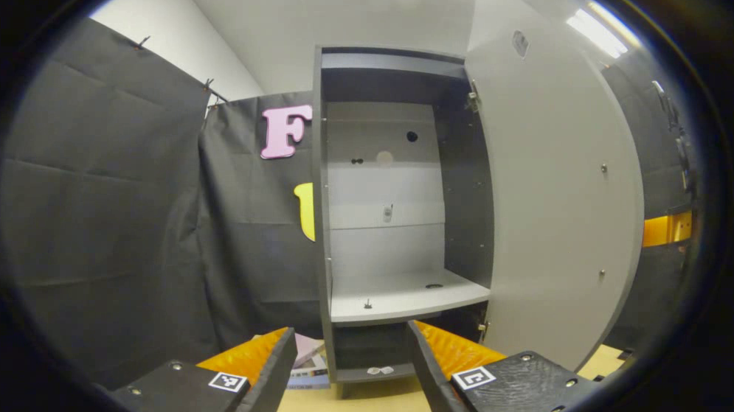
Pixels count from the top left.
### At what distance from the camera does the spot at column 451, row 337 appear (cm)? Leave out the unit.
10.8

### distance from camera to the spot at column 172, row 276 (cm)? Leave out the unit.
68.3

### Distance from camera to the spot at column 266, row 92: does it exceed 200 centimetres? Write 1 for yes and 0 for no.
1

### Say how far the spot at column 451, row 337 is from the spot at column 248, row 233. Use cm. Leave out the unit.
102.4

